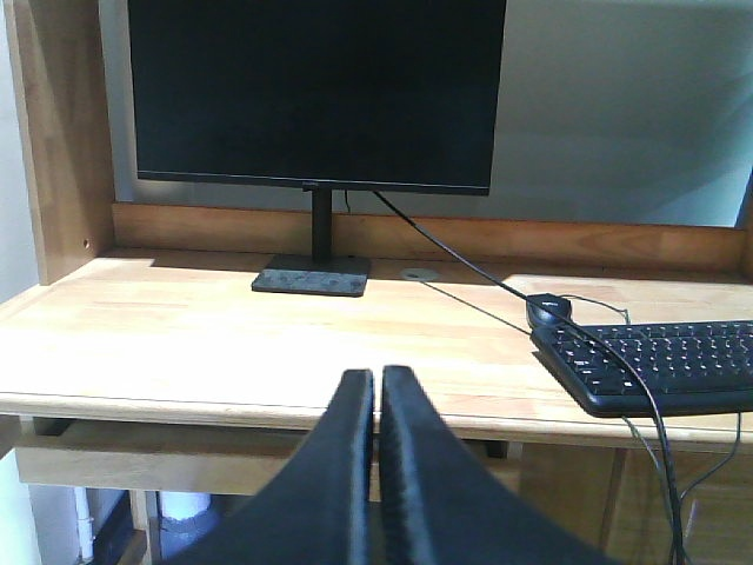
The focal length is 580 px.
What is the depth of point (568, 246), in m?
1.067
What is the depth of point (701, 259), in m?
1.069
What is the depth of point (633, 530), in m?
0.647
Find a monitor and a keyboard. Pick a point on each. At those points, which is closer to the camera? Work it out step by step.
Monitor: pixel (318, 88), depth ~ 85.0 cm
Keyboard: pixel (659, 360), depth ~ 66.6 cm
Comparison: 66.6 < 85.0
Answer: keyboard
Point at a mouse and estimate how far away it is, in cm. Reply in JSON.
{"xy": [552, 305], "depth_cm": 81.8}
